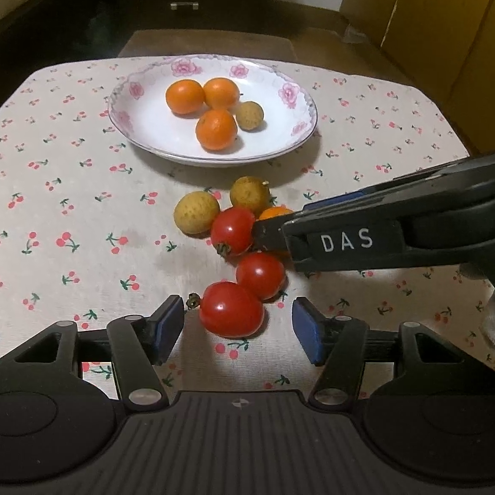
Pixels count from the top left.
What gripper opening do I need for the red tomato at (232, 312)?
3.5 cm
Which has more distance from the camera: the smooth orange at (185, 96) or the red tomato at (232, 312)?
the smooth orange
